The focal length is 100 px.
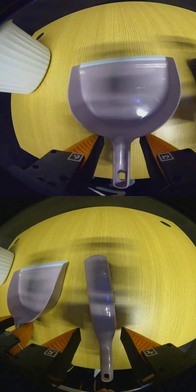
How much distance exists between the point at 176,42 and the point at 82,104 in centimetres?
25.7

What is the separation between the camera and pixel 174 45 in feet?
0.480

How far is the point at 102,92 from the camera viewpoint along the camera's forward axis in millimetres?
164

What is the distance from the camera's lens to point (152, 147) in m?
0.087

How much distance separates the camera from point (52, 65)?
243mm

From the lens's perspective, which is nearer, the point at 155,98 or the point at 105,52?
the point at 155,98

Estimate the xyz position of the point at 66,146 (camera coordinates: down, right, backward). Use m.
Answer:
(0.127, -0.080, -0.204)

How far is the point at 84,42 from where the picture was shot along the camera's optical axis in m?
0.219

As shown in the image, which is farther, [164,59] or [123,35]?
[123,35]

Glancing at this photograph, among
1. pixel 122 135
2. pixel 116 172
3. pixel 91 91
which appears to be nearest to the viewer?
pixel 116 172

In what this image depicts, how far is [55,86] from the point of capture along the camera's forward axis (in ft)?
0.750

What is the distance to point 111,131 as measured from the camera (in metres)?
0.134

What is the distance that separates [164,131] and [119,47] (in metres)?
0.217

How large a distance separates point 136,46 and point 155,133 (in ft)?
0.673

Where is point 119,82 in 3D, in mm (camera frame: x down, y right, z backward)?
(-29, 34, -155)

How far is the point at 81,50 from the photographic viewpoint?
8.55 inches

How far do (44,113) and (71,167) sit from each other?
0.212 meters

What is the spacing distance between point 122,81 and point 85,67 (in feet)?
0.233

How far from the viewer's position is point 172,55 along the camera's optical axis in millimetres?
149

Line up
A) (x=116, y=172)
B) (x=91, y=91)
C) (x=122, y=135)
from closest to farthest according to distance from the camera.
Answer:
(x=116, y=172)
(x=122, y=135)
(x=91, y=91)

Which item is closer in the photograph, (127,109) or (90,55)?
(127,109)

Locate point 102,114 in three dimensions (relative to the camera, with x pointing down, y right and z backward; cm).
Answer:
(3.1, 0.7, -15.9)

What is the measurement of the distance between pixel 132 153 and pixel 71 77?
196 mm
